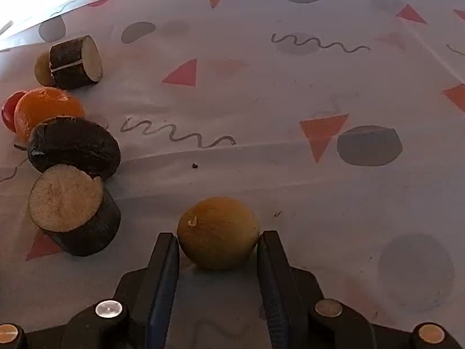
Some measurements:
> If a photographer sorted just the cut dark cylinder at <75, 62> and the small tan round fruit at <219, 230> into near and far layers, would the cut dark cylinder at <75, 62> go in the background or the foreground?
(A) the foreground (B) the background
B
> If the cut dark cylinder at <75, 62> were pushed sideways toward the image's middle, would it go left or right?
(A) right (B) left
A
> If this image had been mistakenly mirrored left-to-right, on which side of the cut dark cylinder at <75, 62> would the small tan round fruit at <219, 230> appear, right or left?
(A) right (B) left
B
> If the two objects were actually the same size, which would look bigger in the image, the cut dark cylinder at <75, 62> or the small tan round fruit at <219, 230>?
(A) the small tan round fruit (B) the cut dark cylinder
A
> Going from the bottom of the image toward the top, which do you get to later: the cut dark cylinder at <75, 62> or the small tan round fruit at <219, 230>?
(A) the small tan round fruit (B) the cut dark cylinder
B
